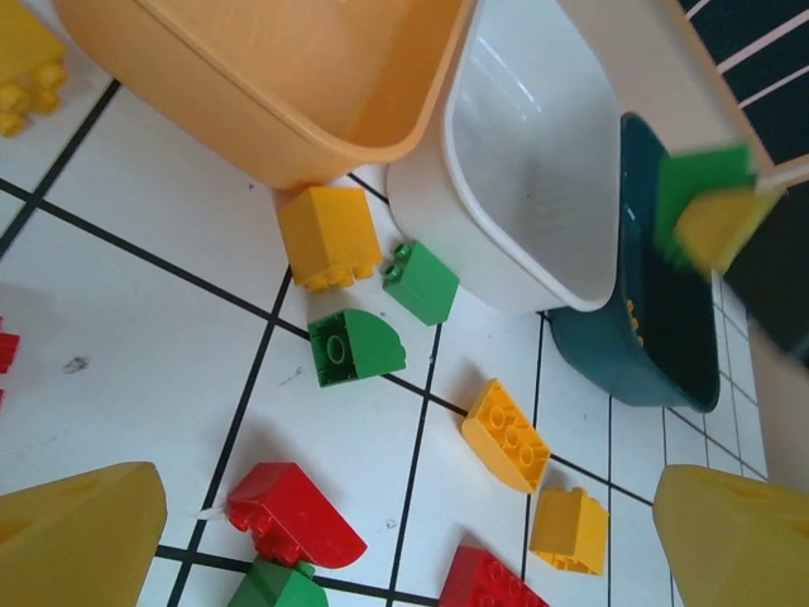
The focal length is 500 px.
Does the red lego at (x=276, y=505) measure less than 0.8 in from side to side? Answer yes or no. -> no
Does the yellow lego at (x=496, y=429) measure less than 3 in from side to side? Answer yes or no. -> yes
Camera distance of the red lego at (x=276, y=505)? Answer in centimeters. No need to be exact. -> 18
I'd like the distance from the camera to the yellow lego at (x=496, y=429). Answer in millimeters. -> 281
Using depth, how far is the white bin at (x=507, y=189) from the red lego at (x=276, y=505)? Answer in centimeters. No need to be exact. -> 29
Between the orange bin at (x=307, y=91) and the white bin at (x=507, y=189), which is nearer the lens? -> orange bin
